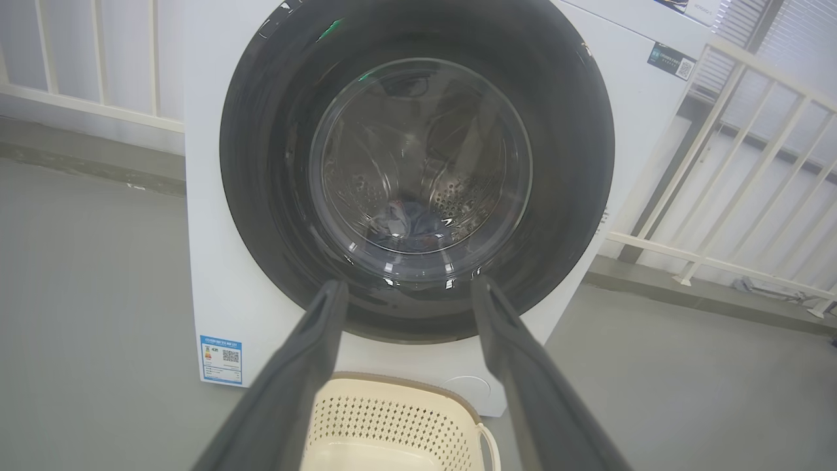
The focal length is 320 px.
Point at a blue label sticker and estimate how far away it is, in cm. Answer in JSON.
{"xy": [219, 350], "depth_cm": 52.9}
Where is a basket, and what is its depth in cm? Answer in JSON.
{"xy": [390, 424], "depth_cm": 56.6}
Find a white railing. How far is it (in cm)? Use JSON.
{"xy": [710, 239], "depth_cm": 156.1}
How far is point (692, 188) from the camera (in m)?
1.496
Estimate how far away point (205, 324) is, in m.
0.500
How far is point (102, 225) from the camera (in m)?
0.897
